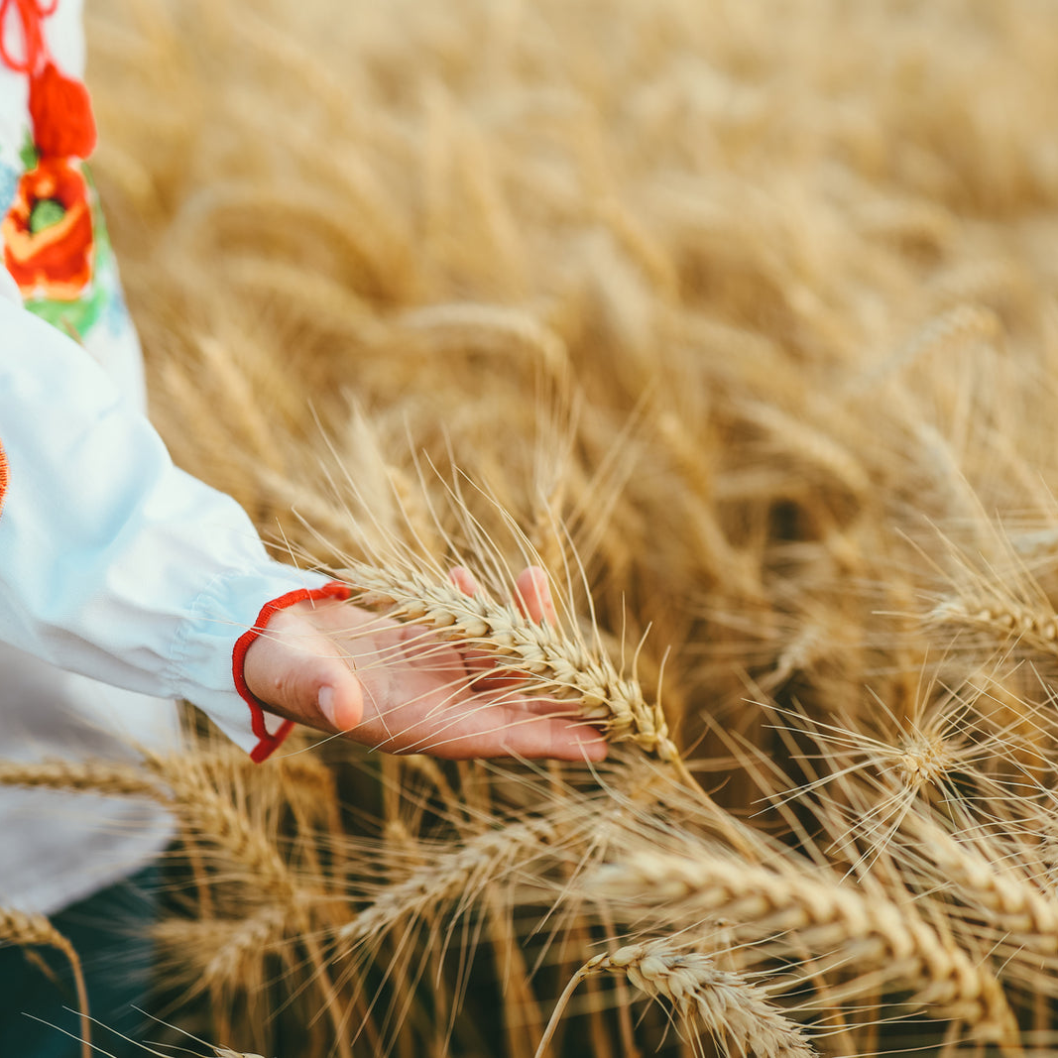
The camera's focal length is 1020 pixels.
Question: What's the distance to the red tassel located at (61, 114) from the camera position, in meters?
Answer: around 0.417m

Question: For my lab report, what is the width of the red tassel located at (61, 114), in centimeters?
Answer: around 2.4cm

